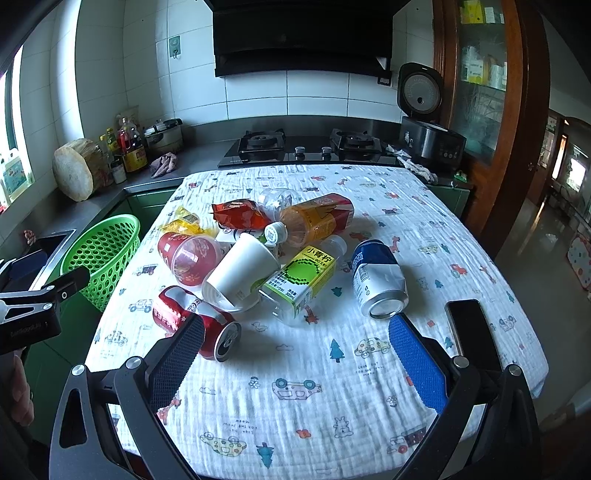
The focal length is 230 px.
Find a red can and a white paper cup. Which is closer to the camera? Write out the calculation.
Red can: pixel (175, 302), depth ≈ 24.4 cm
White paper cup: pixel (249, 264), depth ≈ 28.5 cm
Compare the depths: 24.4 < 28.5
Closer: red can
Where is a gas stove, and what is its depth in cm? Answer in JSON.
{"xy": [257, 147], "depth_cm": 90.0}
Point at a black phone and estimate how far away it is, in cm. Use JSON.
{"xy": [475, 342], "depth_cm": 23.2}
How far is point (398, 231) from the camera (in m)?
0.44
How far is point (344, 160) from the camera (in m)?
0.80
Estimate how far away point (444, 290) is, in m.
0.32
